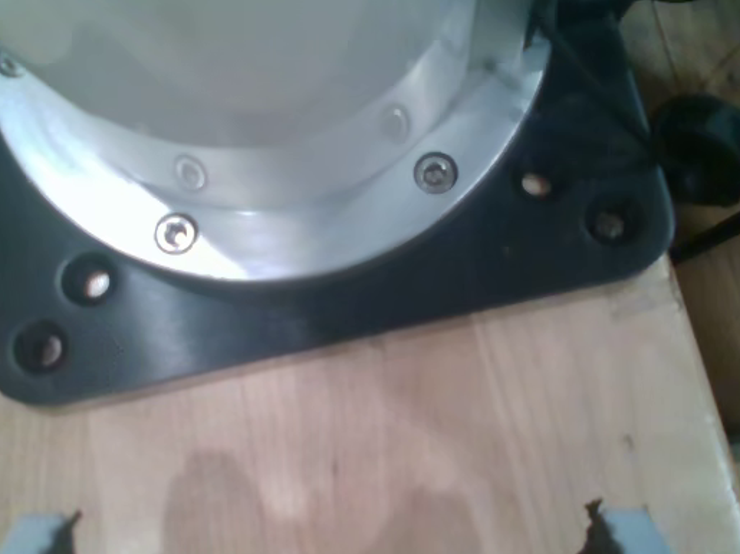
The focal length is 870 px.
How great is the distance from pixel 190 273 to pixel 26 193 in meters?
0.046

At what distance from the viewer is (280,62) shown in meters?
0.126

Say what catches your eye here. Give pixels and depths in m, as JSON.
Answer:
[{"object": "black base plate", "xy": [321, 323], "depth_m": 0.184}]

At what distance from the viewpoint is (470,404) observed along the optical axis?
0.183 meters

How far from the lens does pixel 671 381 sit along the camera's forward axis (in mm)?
182

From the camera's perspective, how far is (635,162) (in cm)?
18.8

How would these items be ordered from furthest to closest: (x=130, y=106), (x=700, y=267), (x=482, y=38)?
(x=700, y=267) > (x=482, y=38) > (x=130, y=106)

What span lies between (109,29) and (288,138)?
0.048 m

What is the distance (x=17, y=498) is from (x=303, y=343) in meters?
0.068

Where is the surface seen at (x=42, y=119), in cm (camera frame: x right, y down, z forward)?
(-6.9, -3.3, 18.4)

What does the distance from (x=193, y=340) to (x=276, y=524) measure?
0.042 m

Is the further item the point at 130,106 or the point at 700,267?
the point at 700,267

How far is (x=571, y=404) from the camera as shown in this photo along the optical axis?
7.17 inches

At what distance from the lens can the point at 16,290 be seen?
188 mm

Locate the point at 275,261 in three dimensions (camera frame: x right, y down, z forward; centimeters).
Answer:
(-1.9, -0.3, 17.6)

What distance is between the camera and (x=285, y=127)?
0.150 meters

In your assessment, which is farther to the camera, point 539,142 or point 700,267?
point 700,267

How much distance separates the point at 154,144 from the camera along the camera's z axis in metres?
0.154
